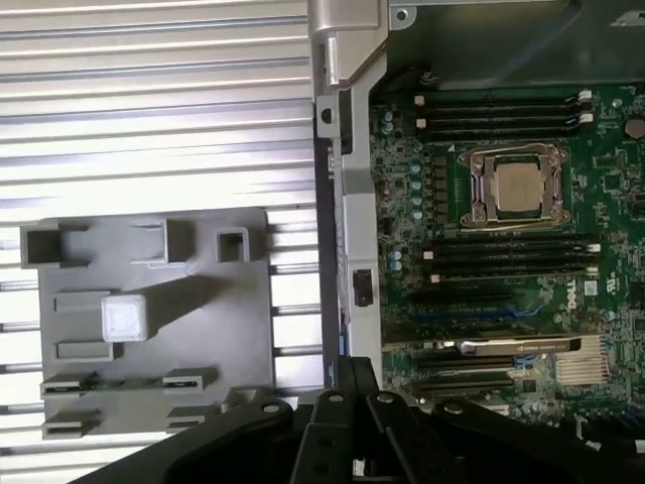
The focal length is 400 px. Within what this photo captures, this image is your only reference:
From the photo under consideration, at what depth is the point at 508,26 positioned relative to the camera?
0.257 meters

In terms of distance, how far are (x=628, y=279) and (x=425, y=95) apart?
0.251 metres

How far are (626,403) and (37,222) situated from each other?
22.84 inches

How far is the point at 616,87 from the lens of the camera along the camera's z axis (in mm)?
358

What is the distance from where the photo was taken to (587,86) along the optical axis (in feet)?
1.170

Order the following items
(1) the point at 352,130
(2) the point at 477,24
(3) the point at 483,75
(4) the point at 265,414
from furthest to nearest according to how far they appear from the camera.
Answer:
(3) the point at 483,75 > (2) the point at 477,24 > (1) the point at 352,130 > (4) the point at 265,414

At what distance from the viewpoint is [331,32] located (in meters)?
0.215

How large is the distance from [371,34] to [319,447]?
20.6cm

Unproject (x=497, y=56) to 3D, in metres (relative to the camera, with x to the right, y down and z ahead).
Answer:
(0.135, -0.146, 0.303)

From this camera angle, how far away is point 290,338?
38.2 cm

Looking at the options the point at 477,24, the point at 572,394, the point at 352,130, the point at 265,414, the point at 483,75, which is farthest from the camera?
the point at 572,394

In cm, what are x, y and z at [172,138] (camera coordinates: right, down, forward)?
(-14.4, -10.4, 38.2)

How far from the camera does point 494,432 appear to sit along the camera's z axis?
0.297 feet

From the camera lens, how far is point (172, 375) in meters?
0.356

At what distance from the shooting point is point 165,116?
382 millimetres

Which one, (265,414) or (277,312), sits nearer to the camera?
(265,414)

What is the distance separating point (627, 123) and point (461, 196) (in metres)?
0.163

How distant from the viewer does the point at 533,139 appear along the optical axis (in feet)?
1.175

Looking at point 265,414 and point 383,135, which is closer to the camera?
point 265,414

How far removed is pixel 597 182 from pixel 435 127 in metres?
0.157

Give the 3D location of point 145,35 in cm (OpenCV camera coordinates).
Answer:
(-17.1, -20.5, 38.1)

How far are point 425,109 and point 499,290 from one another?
0.580 feet

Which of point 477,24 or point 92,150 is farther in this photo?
point 92,150
